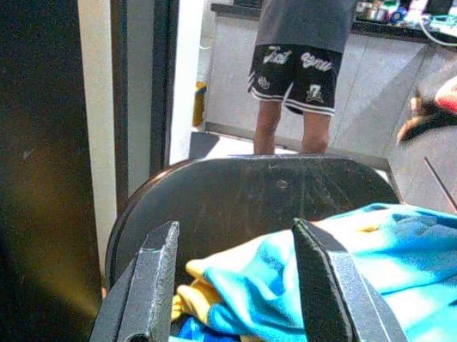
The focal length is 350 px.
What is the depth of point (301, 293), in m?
0.097
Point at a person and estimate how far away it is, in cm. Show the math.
Location: (294, 62)
Edge pixels: (253, 57), (337, 75)
Size in pixels = √((337 - 253)² + (75 - 57)²) = 86 px
Real size ≈ 27.8 cm
Distance = focal length × real size / size in pixels = 350 × 27.8 / 86 = 113.1 cm
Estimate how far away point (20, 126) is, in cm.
19.0
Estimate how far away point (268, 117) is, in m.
1.254
